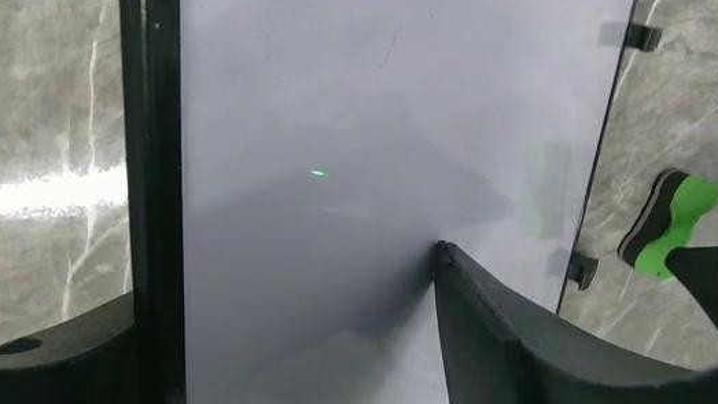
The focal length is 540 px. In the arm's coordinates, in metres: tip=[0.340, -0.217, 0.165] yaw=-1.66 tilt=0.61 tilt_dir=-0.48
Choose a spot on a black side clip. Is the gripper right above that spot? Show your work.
Black side clip: pixel (643, 39)
Spot straight below the gripper: (337, 251)
Error right in the image ≈ 0.204 m
Error up in the image ≈ 0.050 m
Image right, in the arm's axes = (cos(yaw), sin(yaw)) = (cos(-1.66), sin(-1.66)) = (-0.089, -0.996)
Image up, in the arm's axes = (-sin(yaw), cos(yaw)) = (0.996, -0.089)
Move = error right × image right + error up × image up = 0.204 × (-0.089, -0.996) + 0.050 × (0.996, -0.089) = (0.032, -0.208) m
Target = tip + move = (0.340, -0.217) + (0.032, -0.208) = (0.372, -0.425) m
Length of the move = √(0.032² + (-0.208)²) = 0.210 m
Lined up (within 0.02 m)? 0.210 ≥ 0.02, so no
